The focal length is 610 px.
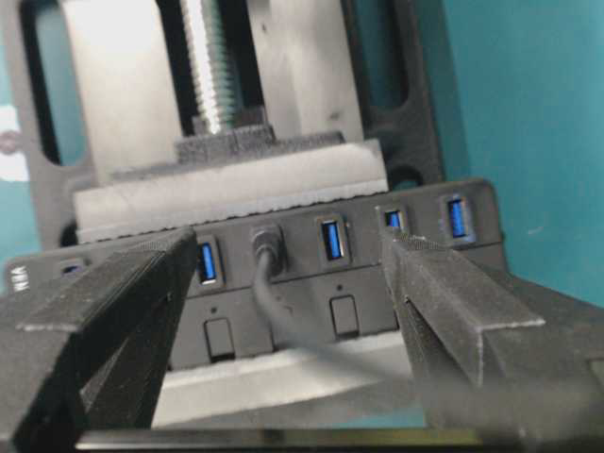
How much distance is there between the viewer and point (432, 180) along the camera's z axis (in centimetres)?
24.3

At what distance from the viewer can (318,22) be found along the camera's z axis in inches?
8.73

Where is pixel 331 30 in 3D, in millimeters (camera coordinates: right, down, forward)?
(12, -73, 222)

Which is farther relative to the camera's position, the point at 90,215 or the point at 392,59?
the point at 392,59

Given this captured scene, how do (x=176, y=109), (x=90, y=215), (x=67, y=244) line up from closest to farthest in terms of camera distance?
(x=90, y=215), (x=176, y=109), (x=67, y=244)

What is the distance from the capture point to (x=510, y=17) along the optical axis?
25.4 centimetres

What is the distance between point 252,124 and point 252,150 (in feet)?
0.097

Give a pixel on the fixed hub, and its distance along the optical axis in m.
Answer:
(302, 262), 0.199 m

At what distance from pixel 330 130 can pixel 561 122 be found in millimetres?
104

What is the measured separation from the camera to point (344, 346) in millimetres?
201

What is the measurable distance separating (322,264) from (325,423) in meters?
0.056

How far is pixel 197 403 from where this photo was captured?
0.200 m

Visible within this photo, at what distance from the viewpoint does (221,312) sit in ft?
0.650

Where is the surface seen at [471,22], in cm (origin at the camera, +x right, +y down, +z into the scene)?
(7.2, -8.7, 25.4)

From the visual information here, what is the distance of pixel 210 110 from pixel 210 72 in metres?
0.013

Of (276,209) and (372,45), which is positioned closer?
(276,209)

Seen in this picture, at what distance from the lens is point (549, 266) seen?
259 mm

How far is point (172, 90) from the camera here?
0.221 metres

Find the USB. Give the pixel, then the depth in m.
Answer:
(266,247), 0.184 m
